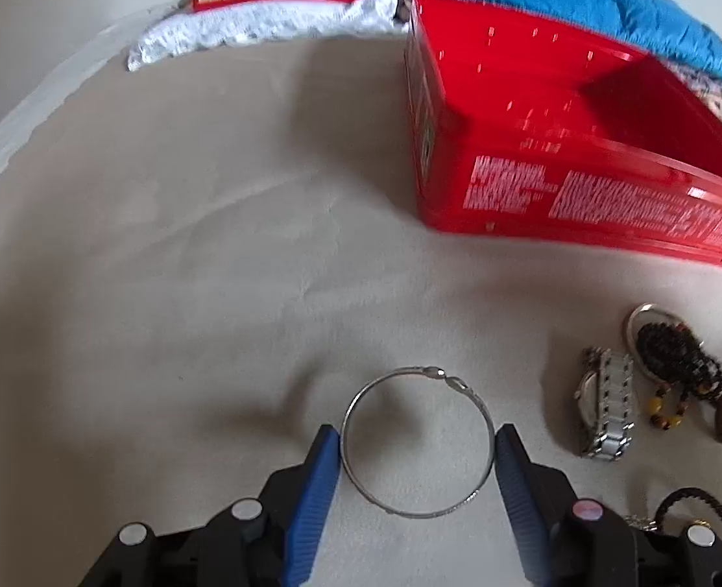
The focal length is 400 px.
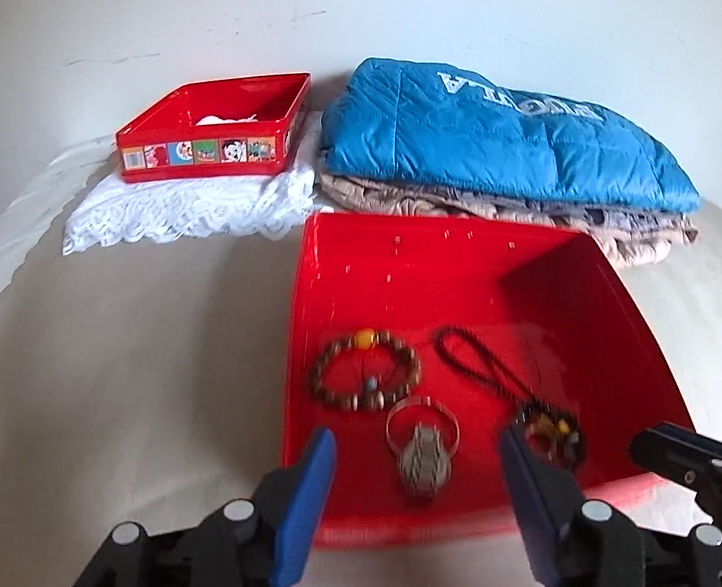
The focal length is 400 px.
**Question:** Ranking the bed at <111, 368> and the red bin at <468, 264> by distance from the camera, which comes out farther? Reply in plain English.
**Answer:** The red bin is further.

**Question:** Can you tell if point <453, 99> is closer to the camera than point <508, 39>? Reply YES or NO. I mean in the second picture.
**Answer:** YES

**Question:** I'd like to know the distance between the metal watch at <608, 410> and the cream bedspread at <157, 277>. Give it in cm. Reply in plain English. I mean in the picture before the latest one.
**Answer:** Estimated: 20.9 cm.

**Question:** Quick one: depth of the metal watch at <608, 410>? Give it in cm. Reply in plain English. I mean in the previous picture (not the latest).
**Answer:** 12.9 cm.

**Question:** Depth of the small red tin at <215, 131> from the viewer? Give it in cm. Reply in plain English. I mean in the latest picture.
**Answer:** That's 40.7 cm.

